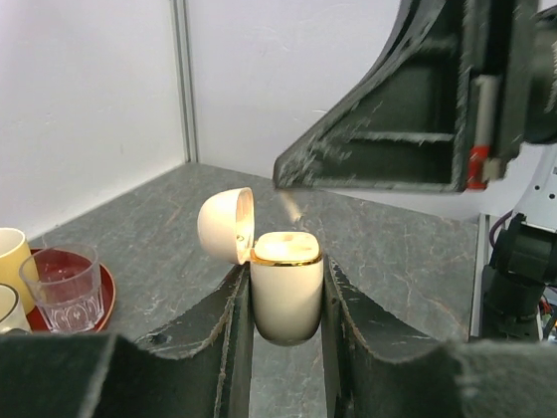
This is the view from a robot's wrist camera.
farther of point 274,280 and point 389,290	point 389,290
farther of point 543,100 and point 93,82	point 93,82
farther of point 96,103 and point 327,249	point 96,103
